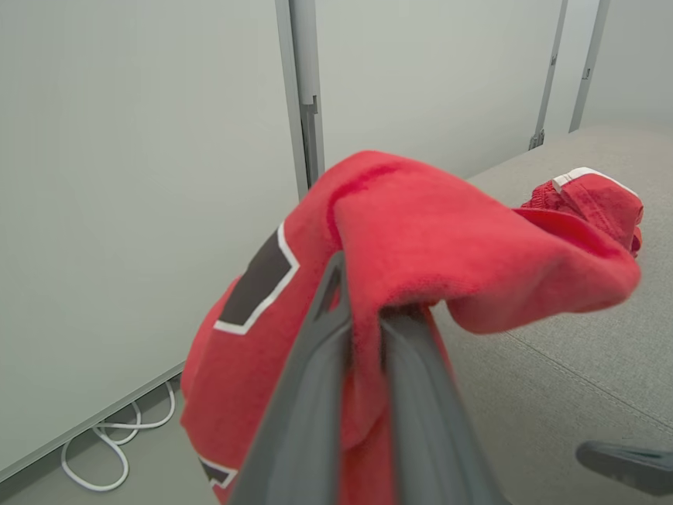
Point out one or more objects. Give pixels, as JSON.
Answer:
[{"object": "red fabric", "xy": [421, 231]}]

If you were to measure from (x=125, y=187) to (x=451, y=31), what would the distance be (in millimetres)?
782

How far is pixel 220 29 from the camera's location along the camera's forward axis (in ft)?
1.83

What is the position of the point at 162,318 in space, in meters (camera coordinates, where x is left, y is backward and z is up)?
(0.298, -0.683, -0.113)

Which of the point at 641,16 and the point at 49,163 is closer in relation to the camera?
the point at 49,163

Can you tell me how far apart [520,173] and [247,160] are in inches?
19.78

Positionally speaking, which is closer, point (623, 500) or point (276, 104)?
point (623, 500)

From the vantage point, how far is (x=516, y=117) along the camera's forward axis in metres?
1.23

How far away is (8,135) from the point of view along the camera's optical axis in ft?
1.49

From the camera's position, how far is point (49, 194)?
1.657ft

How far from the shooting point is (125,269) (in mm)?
607

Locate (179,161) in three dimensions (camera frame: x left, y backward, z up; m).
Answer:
(0.239, -0.596, 0.141)

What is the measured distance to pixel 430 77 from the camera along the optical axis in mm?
874

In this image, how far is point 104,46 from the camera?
1.569 ft

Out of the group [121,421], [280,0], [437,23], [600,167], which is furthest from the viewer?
[437,23]

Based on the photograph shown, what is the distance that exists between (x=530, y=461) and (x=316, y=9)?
73.2 centimetres

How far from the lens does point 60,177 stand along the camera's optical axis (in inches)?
19.92

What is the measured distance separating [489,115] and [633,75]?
1.547 feet
